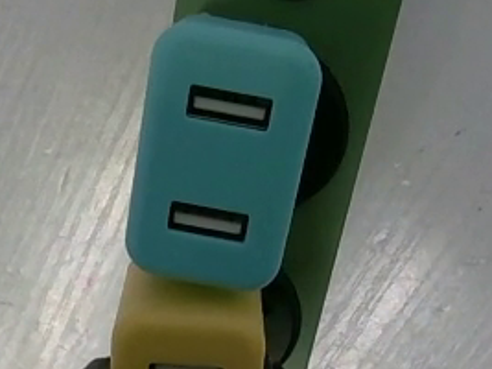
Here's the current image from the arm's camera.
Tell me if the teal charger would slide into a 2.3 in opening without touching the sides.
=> yes
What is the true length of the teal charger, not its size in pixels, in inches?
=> approx. 1.6 in
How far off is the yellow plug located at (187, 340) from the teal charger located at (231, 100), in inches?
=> approx. 1.6 in
